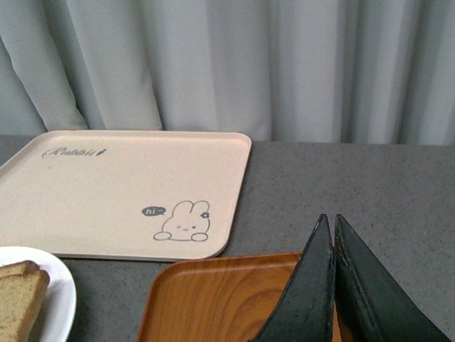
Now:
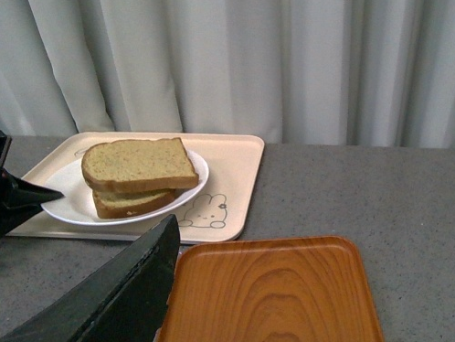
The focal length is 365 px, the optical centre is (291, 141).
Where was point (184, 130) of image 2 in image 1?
[163, 126]
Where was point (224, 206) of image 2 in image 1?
[206, 215]
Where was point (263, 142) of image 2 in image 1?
[250, 140]
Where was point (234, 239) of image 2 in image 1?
[217, 254]
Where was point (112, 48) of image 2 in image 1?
[79, 39]
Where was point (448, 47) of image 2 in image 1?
[451, 36]
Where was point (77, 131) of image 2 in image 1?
[45, 129]
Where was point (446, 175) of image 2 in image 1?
[448, 175]
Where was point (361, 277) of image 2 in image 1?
hidden
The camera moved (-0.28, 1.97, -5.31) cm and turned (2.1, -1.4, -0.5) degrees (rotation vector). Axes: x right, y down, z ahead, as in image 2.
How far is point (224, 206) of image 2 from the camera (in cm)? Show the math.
Same point in image 1: (206, 215)
Lens distortion: small
With the camera's turn undone = (206, 215) rotated by (-2.1, 1.4, 0.5) degrees = (214, 228)
Parallax in y = 228 − 206 = 22 px
Pixels from centre = 228 − 141 = 87 px
Depth = (focal length × move down − pixels from centre × move ahead) / parallax = (365 × 1.97 − 87 × (-5.31)) / 22 = (719.05 − (-461.97)) / 22 = 1181.02 / 22 = 53.7 cm
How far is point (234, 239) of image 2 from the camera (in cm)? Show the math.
Same point in image 1: (217, 254)
Lens distortion: small
With the camera's turn undone = (217, 254) rotated by (-2.1, 1.4, 0.5) degrees = (224, 268)
Parallax in y = 268 − 239 = 29 px
Pixels from centre = 268 − 141 = 127 px
Depth = (focal length × move down − pixels from centre × move ahead) / parallax = (365 × 1.97 − 127 × (-5.31)) / 29 = (719.05 − (-674.37)) / 29 = 1393.42 / 29 = 48.0 cm
